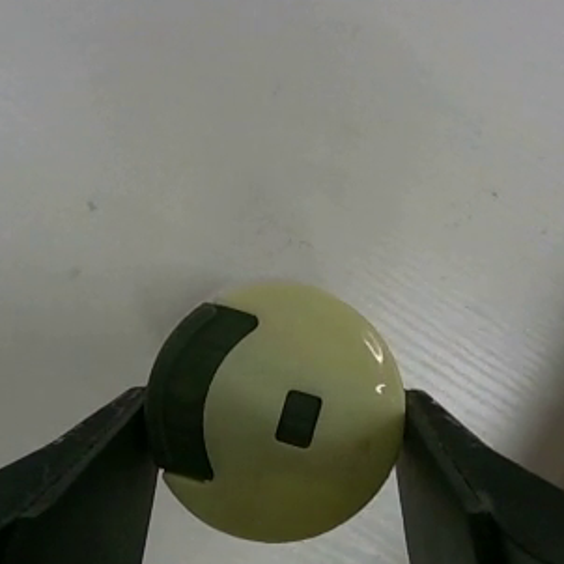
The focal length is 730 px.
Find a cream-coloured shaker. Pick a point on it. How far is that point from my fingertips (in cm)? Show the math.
Where the fingertips would meet: at (276, 407), depth ≈ 14.9 cm
Cream-coloured shaker: at (277, 409), depth ≈ 13.0 cm
Ahead = object depth - fingertip depth = 13.0 - 14.9 = -1.9 cm
Right of the fingertips ≈ 0.1 cm
Down from the fingertips ≈ -0.2 cm
Total distance = √(ahead² + right² + down²) = √((-1.9)² + 0.1² + (-0.2)²) = 1.9 cm
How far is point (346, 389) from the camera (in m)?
0.132
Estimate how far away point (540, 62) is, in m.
0.277
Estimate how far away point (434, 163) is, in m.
0.269
